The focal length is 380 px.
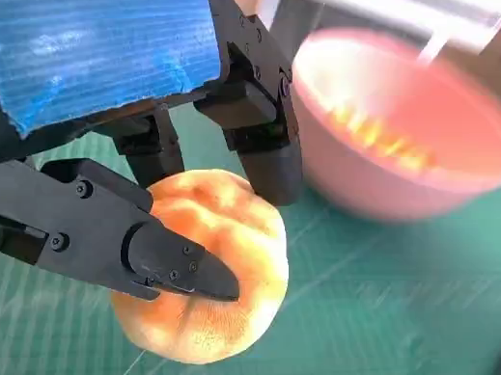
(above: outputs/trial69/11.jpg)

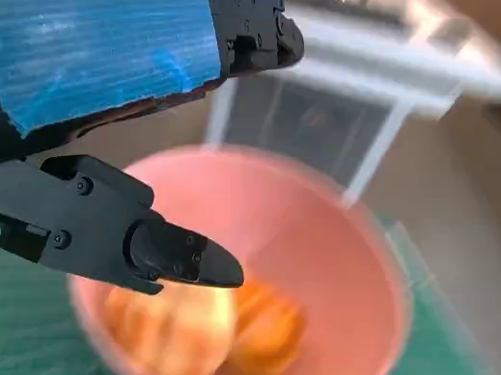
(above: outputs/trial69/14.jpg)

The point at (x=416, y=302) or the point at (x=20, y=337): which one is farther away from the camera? The point at (x=416, y=302).
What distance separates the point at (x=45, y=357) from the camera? 24.0 cm.
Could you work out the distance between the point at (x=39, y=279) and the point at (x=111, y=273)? 23.7 cm.
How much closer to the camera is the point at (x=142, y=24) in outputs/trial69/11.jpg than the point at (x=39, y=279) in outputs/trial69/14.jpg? 21.8 cm.
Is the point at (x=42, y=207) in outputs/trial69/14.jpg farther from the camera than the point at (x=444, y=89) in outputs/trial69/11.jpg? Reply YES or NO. NO.
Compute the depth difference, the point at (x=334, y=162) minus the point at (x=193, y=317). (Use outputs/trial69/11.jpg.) 18.3 cm.
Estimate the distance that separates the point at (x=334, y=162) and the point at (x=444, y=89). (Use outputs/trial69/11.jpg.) 17.3 cm.
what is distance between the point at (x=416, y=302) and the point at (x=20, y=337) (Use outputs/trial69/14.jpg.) 34.6 cm.
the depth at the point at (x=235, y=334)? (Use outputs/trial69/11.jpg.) 12.0 cm.
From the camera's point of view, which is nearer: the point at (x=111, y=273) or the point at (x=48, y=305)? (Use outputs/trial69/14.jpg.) The point at (x=111, y=273).
